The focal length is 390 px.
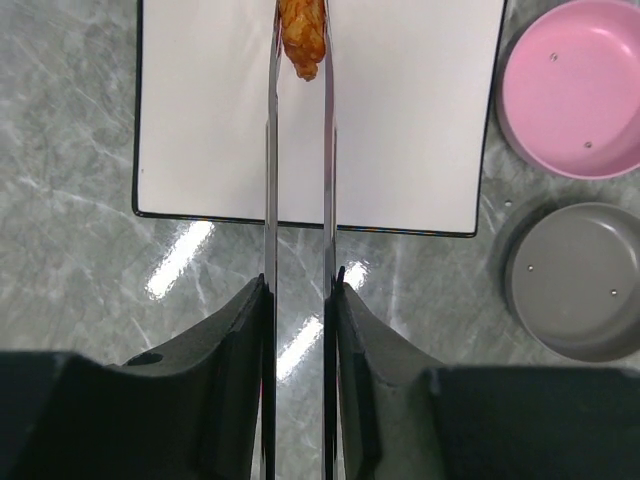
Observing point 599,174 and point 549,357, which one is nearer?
point 599,174

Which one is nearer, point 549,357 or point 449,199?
point 449,199

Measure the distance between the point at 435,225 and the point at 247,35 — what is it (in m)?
0.163

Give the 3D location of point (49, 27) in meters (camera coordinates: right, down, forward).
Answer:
(-0.156, -0.125, 0.225)

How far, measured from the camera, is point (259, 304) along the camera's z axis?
0.116 metres

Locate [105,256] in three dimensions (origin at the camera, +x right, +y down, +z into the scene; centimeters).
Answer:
(-13.9, 0.9, 25.3)

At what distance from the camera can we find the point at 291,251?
10.54 inches

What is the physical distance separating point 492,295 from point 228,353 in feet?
0.856

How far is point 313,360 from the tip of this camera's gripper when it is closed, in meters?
0.152

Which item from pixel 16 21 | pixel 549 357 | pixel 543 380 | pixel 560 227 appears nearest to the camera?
pixel 543 380

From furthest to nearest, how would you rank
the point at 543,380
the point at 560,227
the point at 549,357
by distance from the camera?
the point at 549,357, the point at 560,227, the point at 543,380

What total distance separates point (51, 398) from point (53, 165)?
0.258 meters

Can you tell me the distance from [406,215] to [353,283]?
61 mm

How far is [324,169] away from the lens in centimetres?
24.5

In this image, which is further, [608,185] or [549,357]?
[549,357]

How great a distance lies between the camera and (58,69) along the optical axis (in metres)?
0.230

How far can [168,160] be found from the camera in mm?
231

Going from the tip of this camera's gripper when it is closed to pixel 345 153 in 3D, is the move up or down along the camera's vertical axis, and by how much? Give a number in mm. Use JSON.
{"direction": "up", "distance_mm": 74}

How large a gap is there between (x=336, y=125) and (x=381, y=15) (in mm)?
71

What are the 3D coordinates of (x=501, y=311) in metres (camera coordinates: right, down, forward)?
(0.140, 0.053, 0.297)

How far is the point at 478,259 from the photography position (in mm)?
287

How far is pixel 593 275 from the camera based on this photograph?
0.288 m

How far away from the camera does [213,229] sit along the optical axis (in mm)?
258

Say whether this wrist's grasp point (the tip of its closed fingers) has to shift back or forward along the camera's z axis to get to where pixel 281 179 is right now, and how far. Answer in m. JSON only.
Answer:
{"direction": "forward", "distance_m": 0.095}

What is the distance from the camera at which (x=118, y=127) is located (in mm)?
240

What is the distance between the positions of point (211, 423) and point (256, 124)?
0.659 ft

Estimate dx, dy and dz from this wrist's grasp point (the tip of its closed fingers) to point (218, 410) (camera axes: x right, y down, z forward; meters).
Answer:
(-0.012, 0.012, -0.080)
